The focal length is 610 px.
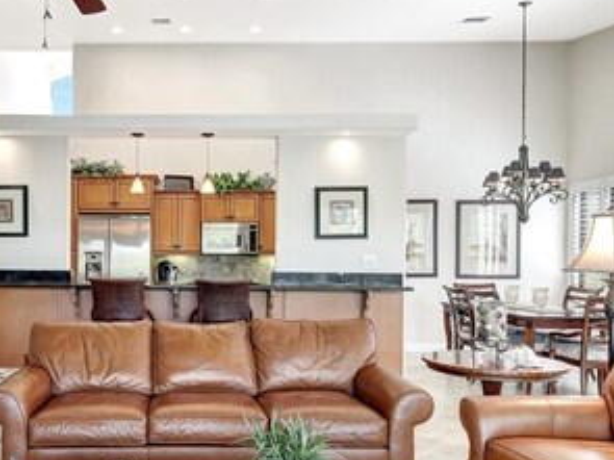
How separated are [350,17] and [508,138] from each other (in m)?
2.76

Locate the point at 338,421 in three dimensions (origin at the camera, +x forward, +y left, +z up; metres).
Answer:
(3.08, -0.13, -0.96)

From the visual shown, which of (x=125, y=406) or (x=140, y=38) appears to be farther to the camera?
(x=140, y=38)

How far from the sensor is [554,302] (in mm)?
8433

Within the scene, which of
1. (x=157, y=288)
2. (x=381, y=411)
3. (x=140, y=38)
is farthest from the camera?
(x=140, y=38)

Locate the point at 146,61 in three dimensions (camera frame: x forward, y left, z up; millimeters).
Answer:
(7788, 2119, 2195)

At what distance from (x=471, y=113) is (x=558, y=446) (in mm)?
6320

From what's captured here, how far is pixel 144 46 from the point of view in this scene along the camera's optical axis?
7.77 metres

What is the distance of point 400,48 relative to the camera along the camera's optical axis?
8369 millimetres

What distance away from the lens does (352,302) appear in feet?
19.5

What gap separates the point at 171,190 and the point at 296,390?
215 inches

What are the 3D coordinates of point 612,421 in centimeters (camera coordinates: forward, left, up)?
(302, -132, -87)

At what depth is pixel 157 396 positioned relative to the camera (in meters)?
3.30

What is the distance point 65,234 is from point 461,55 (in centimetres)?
555

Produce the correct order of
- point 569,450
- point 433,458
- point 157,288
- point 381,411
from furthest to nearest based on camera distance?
point 157,288 → point 433,458 → point 381,411 → point 569,450

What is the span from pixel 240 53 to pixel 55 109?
20.4 feet

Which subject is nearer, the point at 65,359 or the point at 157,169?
the point at 65,359

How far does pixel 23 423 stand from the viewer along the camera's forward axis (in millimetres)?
2696

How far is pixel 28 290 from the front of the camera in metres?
5.27

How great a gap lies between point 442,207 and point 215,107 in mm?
3212

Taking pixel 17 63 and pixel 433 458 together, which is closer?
pixel 433 458

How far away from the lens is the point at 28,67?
36.2 ft

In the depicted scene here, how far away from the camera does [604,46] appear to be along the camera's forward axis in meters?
8.06
